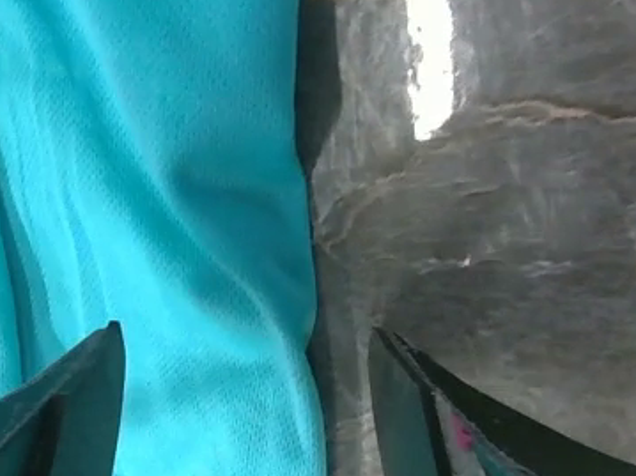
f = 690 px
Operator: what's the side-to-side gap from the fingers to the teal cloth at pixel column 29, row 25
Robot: 5.1 cm to the left or so.
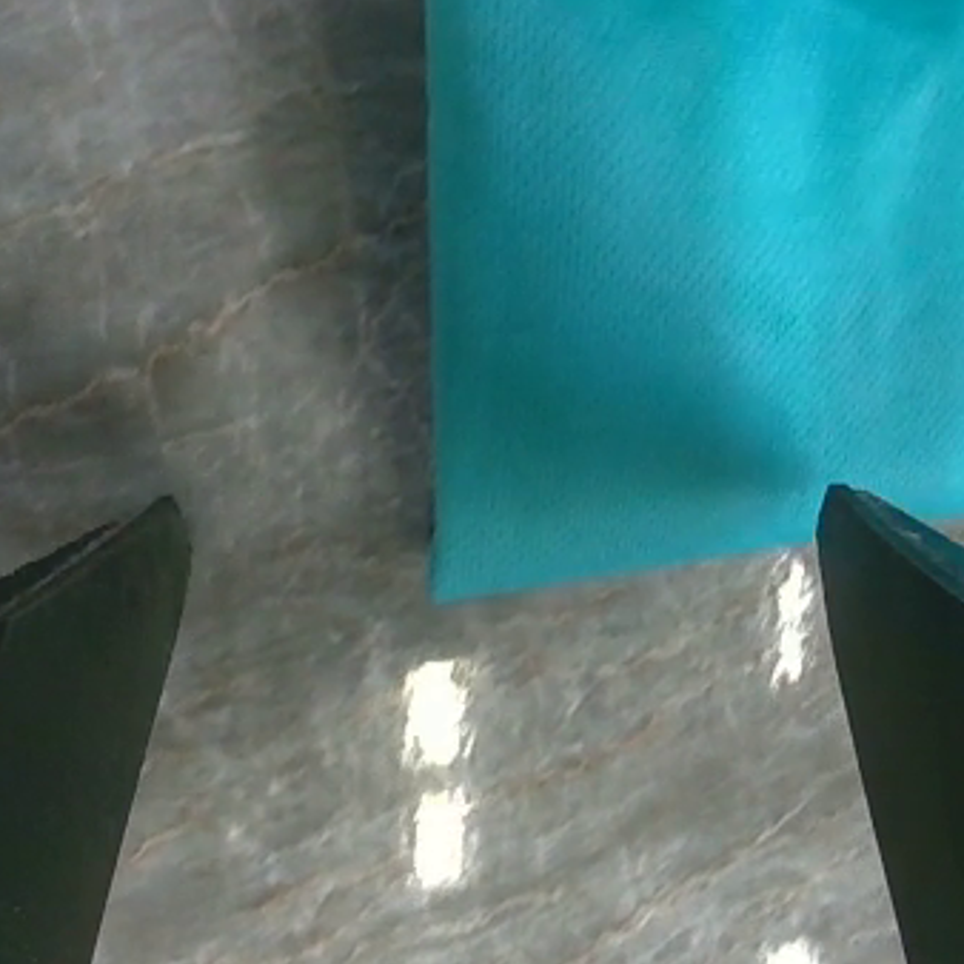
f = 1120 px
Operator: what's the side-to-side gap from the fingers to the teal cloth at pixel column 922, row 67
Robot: 5.8 cm to the right or so.
